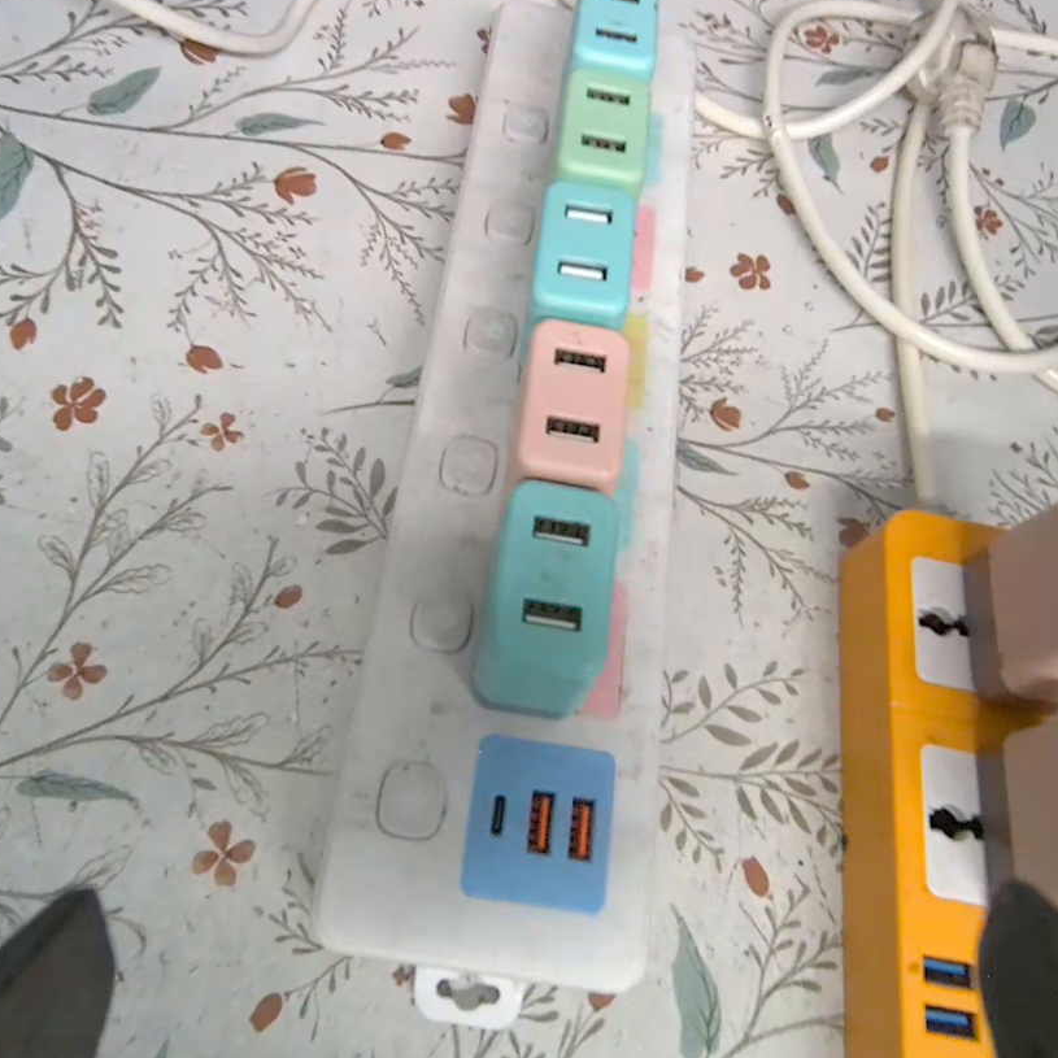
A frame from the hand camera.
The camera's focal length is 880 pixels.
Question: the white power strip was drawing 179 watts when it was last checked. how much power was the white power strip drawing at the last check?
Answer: it was drawing 179 watts.

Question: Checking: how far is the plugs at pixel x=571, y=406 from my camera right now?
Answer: approx. 208 millimeters

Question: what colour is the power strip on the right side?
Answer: orange-yellow

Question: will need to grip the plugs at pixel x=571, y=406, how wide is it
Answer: approx. 25 millimeters

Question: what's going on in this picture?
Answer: a white power strip with a row of pastel usb chargers plugged in lies on a floral-patterned surface, next to an orange power strip and some white cables.

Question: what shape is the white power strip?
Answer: a long rectangle with rounded corners

